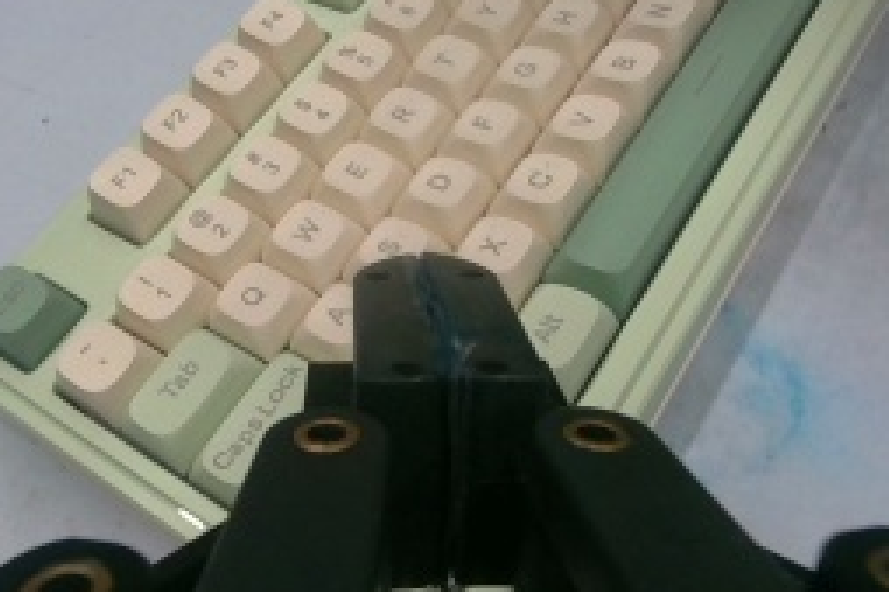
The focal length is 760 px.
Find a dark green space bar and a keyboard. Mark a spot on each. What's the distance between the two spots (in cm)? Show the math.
Dark green space bar: at (617, 243), depth ≈ 14.9 cm
Keyboard: at (540, 113), depth ≈ 17.1 cm
Gap in the image plane ≈ 3.4 cm
Depth gap = 17.1 - 14.9 = 2.2 cm
Straight-line distance = sqrt(gap in the image plane^2 + depth gap^2) = sqrt(3.4^2 + 2.2^2) = 4.0 cm
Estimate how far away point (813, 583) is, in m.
0.061
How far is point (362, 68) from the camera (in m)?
0.181
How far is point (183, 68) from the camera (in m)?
0.254
